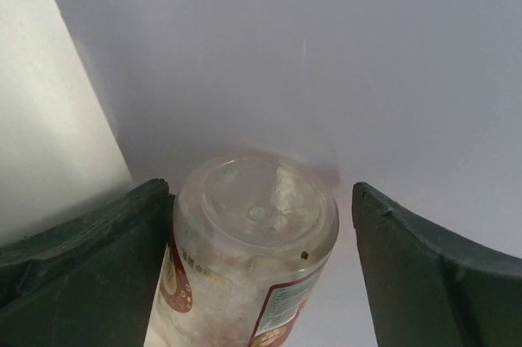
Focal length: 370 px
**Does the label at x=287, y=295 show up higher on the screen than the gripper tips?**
no

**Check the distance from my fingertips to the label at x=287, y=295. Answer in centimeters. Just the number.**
5

